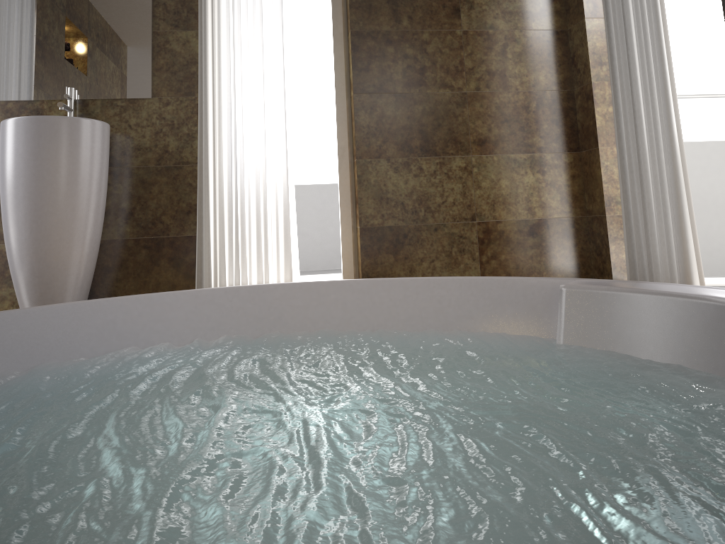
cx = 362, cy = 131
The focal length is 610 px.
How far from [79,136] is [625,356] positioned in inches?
92.7

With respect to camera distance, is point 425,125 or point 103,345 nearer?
point 103,345

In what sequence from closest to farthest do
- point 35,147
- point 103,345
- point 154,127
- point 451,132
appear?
point 103,345 < point 35,147 < point 154,127 < point 451,132

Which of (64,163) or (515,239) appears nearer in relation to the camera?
(64,163)

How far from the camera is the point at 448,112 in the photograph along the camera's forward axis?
3367 millimetres

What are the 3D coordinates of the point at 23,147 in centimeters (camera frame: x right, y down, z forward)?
(-145, 7, 263)

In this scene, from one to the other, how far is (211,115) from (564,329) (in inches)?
87.3

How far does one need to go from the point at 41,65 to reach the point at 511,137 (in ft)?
8.21

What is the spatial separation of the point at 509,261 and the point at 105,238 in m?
2.08

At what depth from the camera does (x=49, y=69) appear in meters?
3.11

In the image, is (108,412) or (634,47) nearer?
(108,412)

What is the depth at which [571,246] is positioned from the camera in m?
3.34

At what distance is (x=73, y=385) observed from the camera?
1184mm

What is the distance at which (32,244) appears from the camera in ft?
8.53

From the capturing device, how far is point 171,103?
10.4ft

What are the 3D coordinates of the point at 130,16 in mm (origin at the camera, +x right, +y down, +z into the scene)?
(-1215, -600, 3207)

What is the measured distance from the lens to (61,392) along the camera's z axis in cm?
116

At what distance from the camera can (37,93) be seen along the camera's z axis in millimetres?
3084

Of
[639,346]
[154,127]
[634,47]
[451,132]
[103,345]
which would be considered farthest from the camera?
[451,132]

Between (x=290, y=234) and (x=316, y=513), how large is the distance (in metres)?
2.51

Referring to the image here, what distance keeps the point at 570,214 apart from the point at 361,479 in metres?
2.90

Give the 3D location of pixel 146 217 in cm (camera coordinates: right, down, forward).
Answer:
(-108, 43, 307)

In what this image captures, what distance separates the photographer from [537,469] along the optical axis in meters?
0.70
